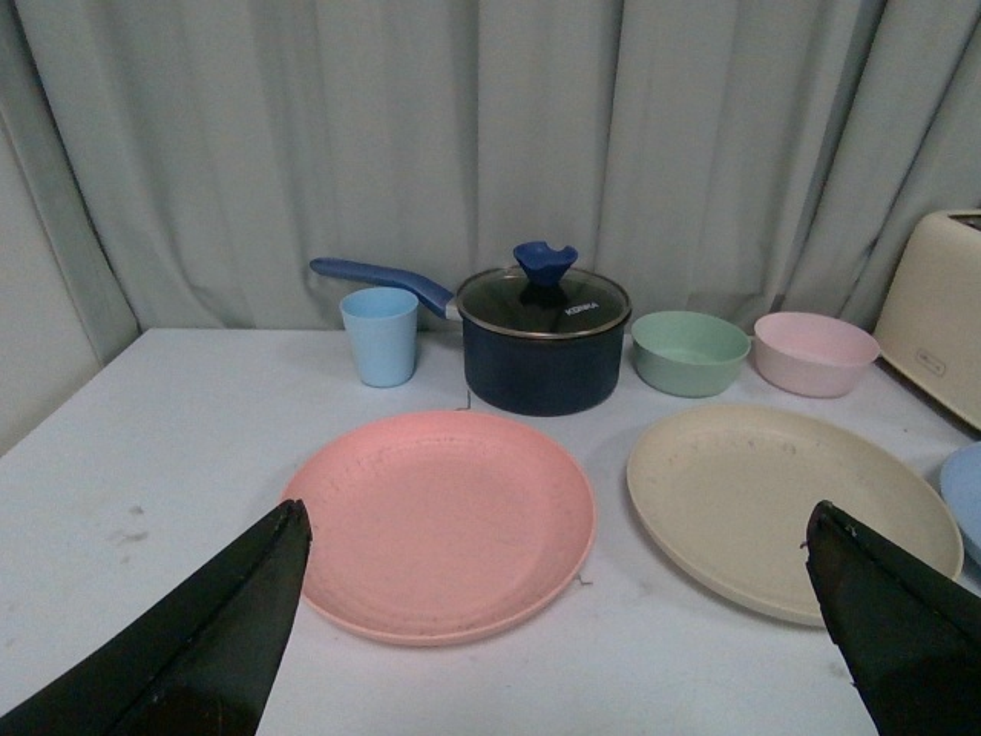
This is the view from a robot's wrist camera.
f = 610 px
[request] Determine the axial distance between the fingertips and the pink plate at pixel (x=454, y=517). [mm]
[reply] 269 mm
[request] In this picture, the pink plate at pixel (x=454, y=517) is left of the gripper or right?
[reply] left
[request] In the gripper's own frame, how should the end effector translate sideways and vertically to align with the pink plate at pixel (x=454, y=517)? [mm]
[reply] left by 35 mm, then down by 253 mm
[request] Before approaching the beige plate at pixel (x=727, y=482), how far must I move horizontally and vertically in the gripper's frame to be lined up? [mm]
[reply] right by 182 mm, then down by 249 mm
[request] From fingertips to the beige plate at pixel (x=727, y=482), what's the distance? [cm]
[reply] 43.3 cm
